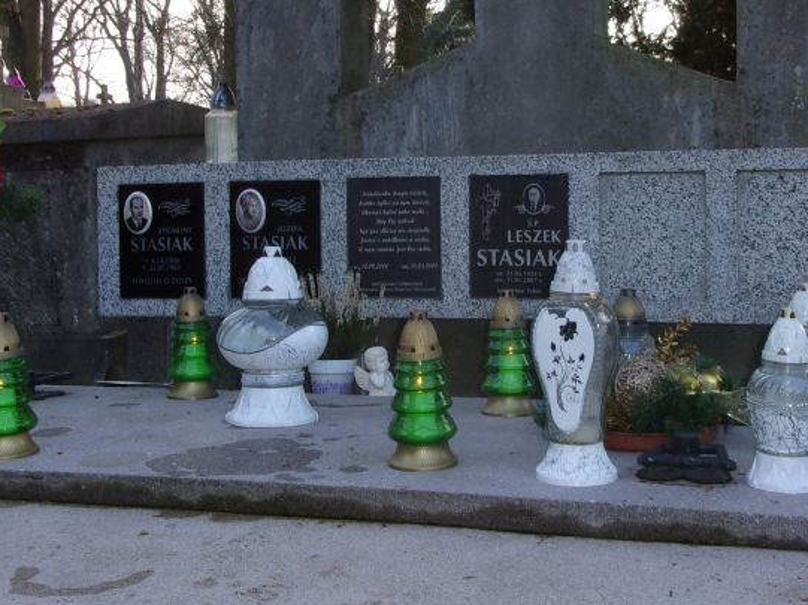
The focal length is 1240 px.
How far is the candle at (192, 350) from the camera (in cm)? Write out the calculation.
Edge pixels: (192, 287), (192, 400)
Real size: about 26.6 cm
Size in the image = 400 - 287 = 113 px
Depth = focal length * real size / size in the image = 1240 * 26.6 / 113 = 291.9 cm
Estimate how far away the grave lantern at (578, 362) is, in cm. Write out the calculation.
Edge pixels: (572, 239), (575, 488)
Real size: about 39.3 cm
Size in the image = sqrt((575 - 572)^2 + (488 - 239)^2) = 249 px
Depth = focal length * real size / size in the image = 1240 * 39.3 / 249 = 195.7 cm
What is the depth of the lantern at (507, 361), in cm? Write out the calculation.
Edge pixels: (504, 292), (508, 417)
Real size: about 26.4 cm
Size in the image = sqrt((508 - 504)^2 + (417 - 292)^2) = 125 px
Depth = focal length * real size / size in the image = 1240 * 26.4 / 125 = 261.9 cm
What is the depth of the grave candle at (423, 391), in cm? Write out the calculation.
Edge pixels: (423, 312), (422, 472)
Real size: about 28.7 cm
Size in the image = sqrt((423 - 422)^2 + (472 - 312)^2) = 160 px
Depth = focal length * real size / size in the image = 1240 * 28.7 / 160 = 222.4 cm
